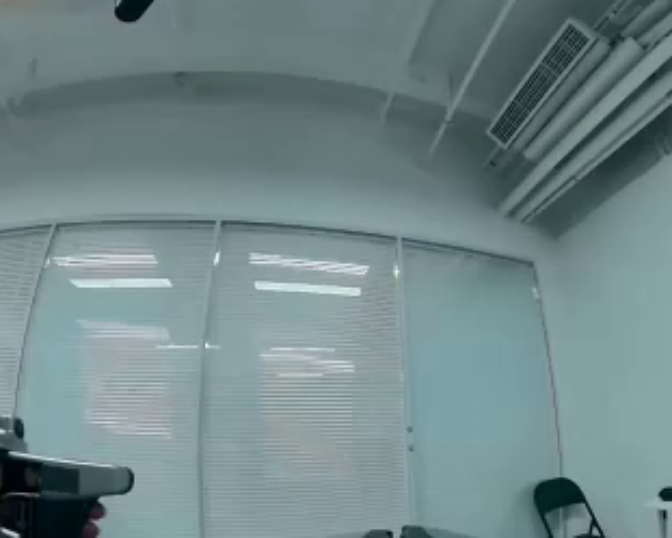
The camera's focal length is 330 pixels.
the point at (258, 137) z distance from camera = 241.5 cm
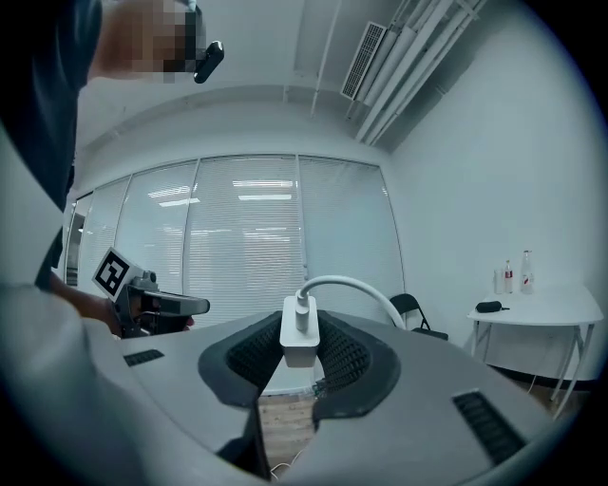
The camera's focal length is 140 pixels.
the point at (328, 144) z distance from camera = 158.6 cm
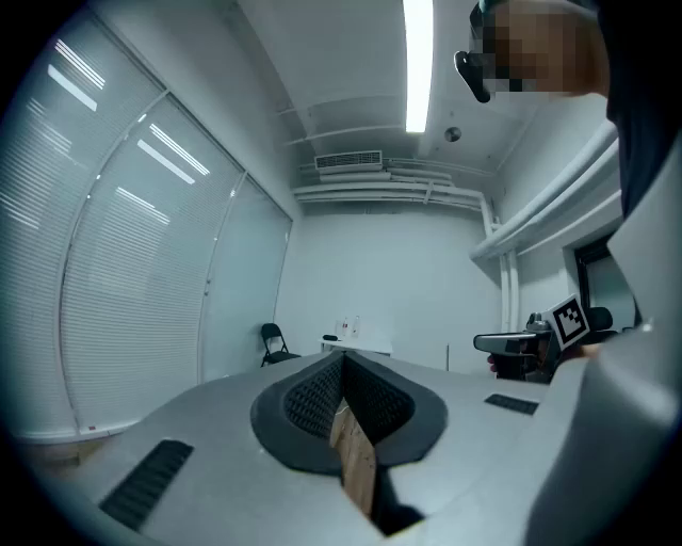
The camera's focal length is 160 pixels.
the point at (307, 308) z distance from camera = 230.7 cm
